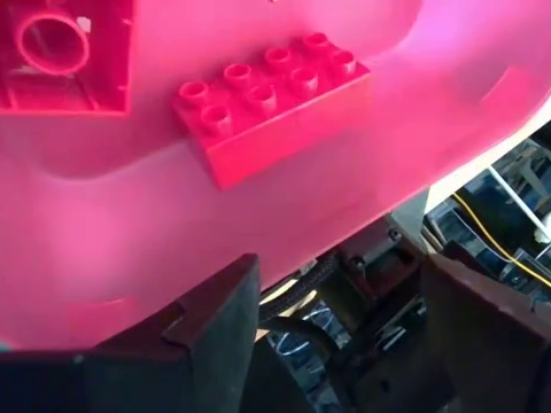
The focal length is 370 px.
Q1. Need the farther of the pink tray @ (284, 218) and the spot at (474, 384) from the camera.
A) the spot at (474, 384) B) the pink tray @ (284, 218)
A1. B)

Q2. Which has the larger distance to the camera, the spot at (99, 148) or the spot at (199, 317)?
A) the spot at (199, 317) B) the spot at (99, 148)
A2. B)

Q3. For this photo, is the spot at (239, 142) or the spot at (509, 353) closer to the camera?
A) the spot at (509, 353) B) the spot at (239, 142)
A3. A)

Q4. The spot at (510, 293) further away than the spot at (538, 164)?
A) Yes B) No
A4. B)

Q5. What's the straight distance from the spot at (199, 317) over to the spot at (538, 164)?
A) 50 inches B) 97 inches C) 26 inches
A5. B)

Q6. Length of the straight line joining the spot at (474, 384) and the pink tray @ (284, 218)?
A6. 3 inches

